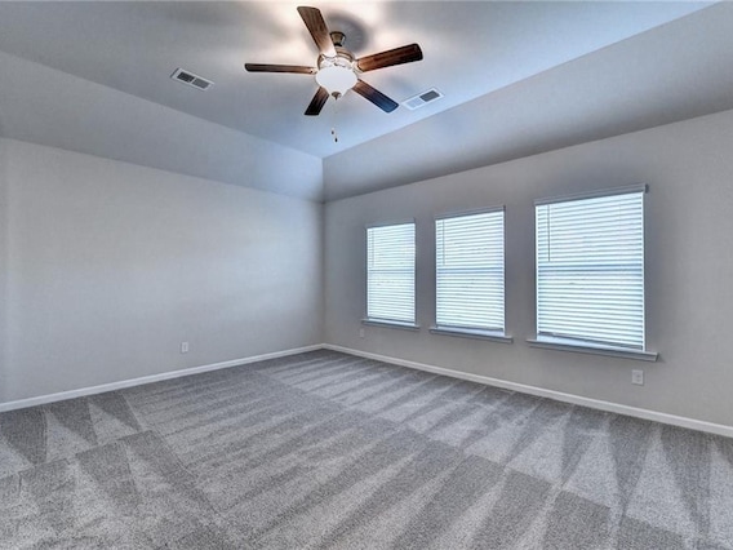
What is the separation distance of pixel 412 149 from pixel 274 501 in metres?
3.88

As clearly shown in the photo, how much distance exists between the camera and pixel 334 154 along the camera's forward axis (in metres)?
5.16

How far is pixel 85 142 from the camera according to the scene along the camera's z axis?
3711 millimetres

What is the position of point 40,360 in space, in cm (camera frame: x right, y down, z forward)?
(-340, 90, 358)

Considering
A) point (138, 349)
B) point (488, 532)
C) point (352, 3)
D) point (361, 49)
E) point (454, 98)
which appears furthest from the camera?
point (138, 349)

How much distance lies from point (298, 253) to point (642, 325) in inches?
184

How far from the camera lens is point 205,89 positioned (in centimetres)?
330

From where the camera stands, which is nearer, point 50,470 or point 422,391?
point 50,470

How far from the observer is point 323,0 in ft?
7.26

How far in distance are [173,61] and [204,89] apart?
447 mm

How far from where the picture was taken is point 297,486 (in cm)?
218

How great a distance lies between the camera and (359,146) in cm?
477

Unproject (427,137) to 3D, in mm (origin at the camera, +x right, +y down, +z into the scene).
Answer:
(720, -1621, 4107)

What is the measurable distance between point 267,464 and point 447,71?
135 inches

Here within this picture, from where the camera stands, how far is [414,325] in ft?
16.3

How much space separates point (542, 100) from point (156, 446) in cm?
438

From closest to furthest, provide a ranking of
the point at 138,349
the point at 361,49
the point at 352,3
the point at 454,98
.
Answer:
the point at 352,3
the point at 361,49
the point at 454,98
the point at 138,349

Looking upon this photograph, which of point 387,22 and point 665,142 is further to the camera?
point 665,142

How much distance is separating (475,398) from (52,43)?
191 inches

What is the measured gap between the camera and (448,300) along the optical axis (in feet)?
15.2

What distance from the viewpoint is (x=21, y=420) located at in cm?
315

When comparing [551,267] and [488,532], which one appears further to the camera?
[551,267]

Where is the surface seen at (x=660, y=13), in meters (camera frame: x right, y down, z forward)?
(1.93, -1.72, 2.30)
